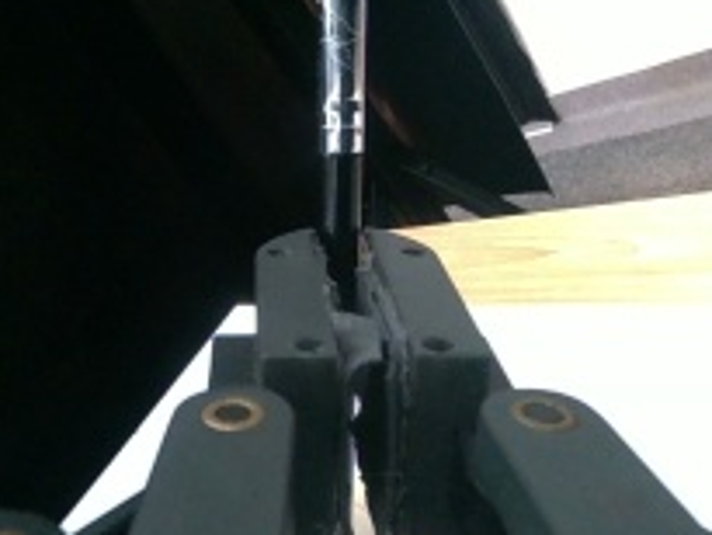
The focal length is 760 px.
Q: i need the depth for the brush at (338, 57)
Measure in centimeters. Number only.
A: 10.5
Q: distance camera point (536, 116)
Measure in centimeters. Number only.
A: 187.2
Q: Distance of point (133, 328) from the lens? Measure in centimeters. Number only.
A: 124.8
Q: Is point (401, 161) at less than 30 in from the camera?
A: No
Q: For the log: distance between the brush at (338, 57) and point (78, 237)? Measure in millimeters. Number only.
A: 1168
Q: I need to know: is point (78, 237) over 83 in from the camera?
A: No
